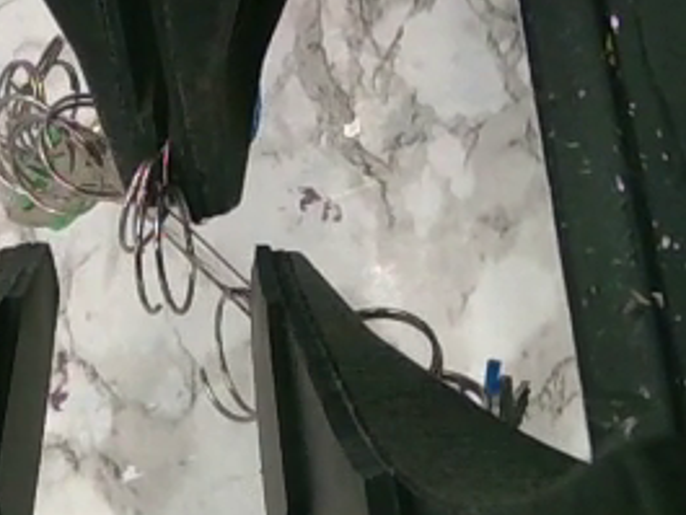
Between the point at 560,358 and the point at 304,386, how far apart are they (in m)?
0.284

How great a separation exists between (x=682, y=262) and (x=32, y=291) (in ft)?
0.958

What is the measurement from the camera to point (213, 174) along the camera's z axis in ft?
0.569

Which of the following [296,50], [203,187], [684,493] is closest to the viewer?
[684,493]

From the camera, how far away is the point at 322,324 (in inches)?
4.59

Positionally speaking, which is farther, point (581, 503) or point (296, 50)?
point (296, 50)

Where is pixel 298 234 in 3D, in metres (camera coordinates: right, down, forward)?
(-0.019, -0.010, 0.415)

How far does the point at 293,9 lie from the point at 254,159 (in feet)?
0.227

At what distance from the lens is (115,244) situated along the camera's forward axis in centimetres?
43.3

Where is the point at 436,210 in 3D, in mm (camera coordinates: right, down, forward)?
(35, -19, 405)

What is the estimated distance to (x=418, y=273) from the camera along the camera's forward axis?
40.1cm

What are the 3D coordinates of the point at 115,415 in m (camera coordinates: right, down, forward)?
(-0.094, 0.065, 0.418)

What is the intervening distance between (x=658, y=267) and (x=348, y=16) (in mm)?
158

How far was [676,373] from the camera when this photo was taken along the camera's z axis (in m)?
0.377

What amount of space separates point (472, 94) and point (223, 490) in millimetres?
183

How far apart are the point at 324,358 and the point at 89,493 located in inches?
13.16

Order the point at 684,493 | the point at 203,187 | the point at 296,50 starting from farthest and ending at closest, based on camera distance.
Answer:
1. the point at 296,50
2. the point at 203,187
3. the point at 684,493

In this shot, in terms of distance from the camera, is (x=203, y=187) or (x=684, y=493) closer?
(x=684, y=493)

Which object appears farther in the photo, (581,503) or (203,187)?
(203,187)

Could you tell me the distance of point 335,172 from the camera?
16.40 inches

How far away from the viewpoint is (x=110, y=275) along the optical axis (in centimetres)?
43.1

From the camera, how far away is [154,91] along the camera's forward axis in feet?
0.521

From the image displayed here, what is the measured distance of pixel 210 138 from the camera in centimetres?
16.6
